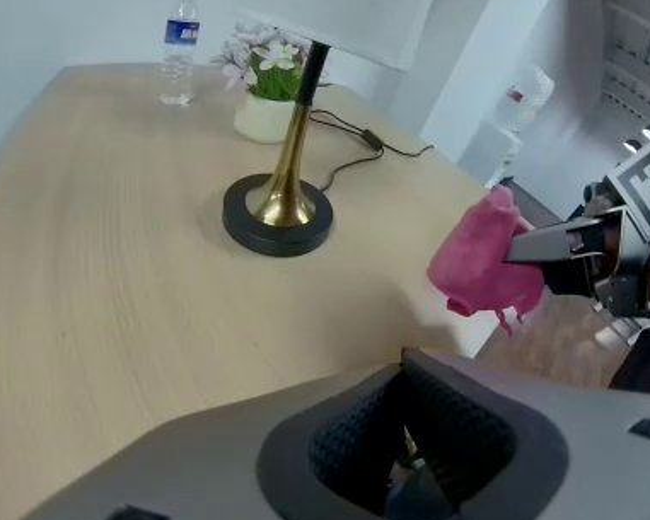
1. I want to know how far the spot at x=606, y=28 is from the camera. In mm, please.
1172
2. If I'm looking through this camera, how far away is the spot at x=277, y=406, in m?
0.082
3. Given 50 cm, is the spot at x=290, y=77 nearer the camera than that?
Yes
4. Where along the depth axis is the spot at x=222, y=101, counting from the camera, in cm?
52.6
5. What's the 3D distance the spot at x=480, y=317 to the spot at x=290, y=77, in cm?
46.1
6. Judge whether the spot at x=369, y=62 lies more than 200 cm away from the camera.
No
